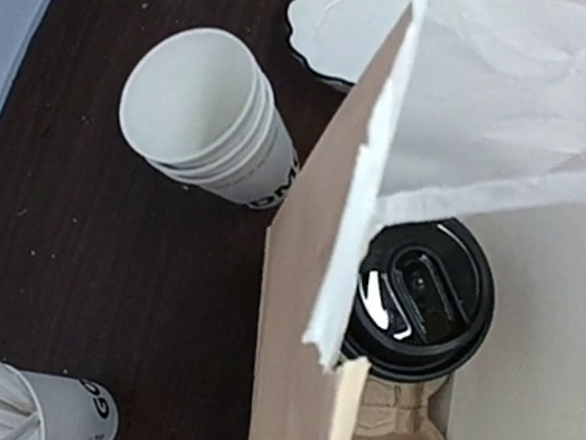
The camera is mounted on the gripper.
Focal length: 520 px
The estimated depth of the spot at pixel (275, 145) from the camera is 33.3 centimetres.
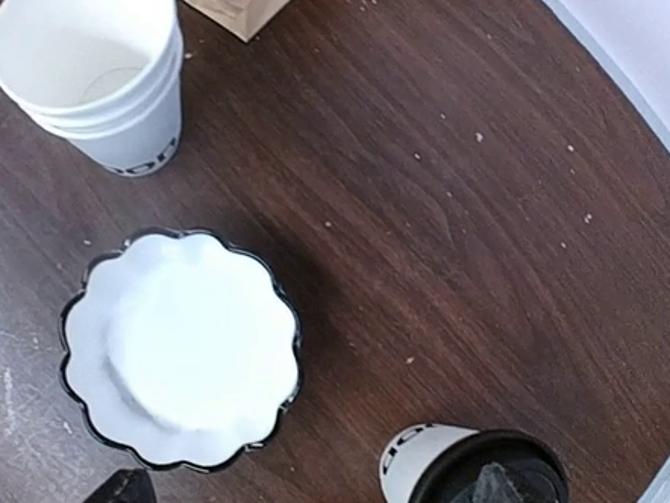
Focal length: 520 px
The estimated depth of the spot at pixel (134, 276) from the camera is 29.6 centimetres.
